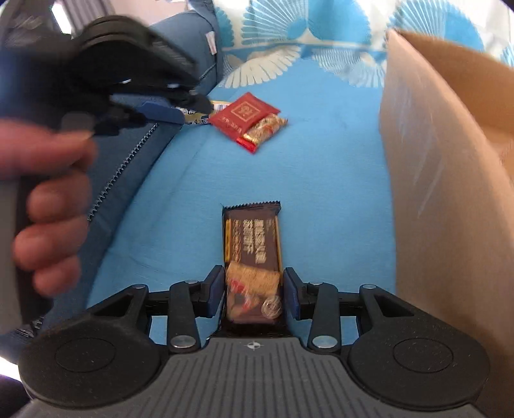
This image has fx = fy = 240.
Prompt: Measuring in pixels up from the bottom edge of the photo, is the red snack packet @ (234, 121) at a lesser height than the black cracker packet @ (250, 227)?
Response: no

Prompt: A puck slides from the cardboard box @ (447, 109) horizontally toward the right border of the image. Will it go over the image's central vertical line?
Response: no

